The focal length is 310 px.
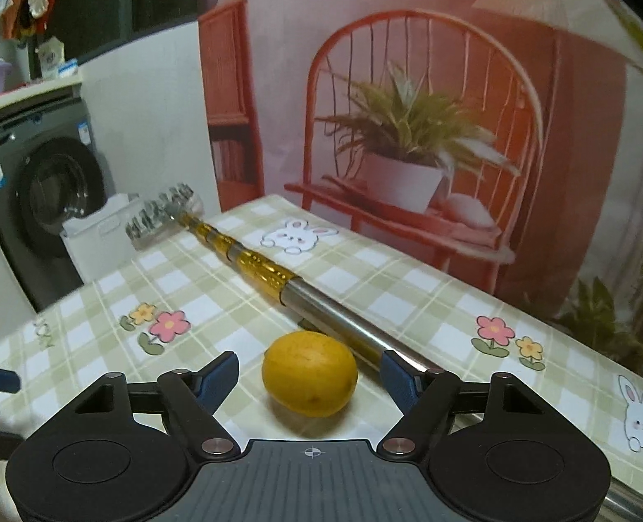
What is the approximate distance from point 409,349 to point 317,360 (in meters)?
0.072

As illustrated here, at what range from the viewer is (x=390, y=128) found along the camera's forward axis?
46.2 centimetres

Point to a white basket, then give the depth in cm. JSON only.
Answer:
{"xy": [96, 238], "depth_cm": 86.3}

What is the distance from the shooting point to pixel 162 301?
28.7cm

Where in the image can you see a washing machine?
[42,193]

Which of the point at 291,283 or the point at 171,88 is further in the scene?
the point at 171,88

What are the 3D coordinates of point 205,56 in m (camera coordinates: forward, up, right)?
(0.600, 0.509, -0.274)

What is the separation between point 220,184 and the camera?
2.597 feet

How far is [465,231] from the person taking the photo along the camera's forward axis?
0.465 meters

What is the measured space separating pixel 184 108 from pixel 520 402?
132.5 centimetres

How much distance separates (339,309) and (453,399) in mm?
169

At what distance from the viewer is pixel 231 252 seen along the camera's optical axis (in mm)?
331

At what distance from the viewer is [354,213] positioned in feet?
1.931

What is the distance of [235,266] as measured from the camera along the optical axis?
1.100 feet

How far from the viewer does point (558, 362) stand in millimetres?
214

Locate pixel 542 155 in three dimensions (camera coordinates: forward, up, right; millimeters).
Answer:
(331, 152, 306)

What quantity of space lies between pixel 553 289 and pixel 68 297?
27.87 inches

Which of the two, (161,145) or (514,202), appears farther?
(161,145)

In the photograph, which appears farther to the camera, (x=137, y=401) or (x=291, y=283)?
(x=291, y=283)

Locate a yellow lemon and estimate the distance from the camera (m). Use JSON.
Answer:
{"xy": [310, 373], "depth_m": 0.166}
